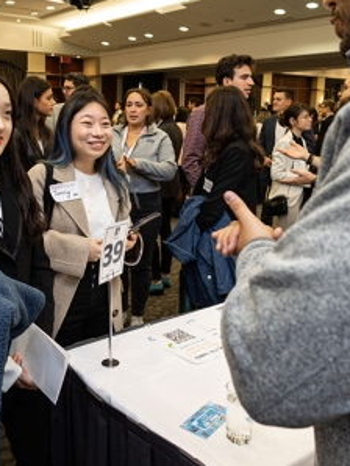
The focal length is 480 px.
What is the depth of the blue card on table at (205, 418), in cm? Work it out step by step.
Endpoints: (192, 433), (223, 405)
Physical span ~ 10.2 cm
Span in the image = sqrt((223 - 192)**2 + (433 - 405)**2) = 42 px
Depth = focal length * physical span / span in the image = 480 * 10.2 / 42 = 116.6 cm
